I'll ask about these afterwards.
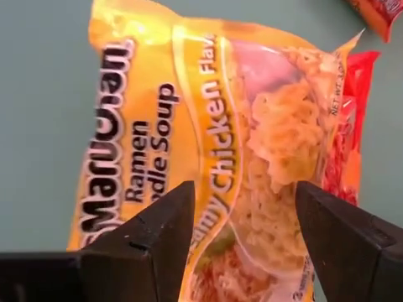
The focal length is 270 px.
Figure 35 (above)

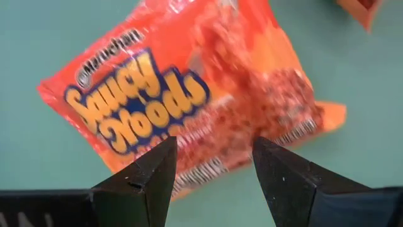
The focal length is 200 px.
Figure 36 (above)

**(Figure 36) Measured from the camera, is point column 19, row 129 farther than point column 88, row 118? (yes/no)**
Yes.

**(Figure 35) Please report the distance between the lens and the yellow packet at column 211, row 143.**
11.1 cm.

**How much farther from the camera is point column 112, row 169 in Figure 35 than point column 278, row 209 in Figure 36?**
3.4 cm.

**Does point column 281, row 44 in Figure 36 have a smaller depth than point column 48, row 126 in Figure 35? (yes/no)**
Yes.

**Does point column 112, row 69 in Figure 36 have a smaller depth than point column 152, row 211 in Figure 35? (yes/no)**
No.

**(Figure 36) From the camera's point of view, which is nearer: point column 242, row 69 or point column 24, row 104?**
Point column 242, row 69.

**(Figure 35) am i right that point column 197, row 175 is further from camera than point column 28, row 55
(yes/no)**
No.

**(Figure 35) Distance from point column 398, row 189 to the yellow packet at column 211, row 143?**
14.9 cm.

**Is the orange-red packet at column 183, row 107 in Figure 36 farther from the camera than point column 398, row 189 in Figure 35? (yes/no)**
No.

